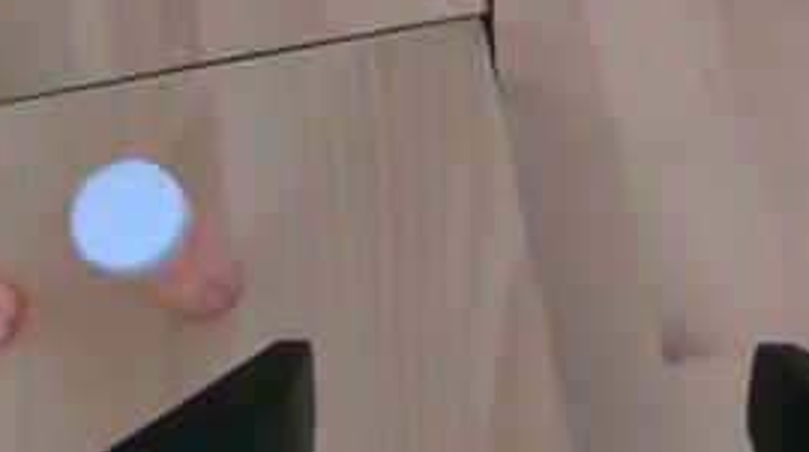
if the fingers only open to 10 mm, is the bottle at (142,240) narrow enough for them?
No.
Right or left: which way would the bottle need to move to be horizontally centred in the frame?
right
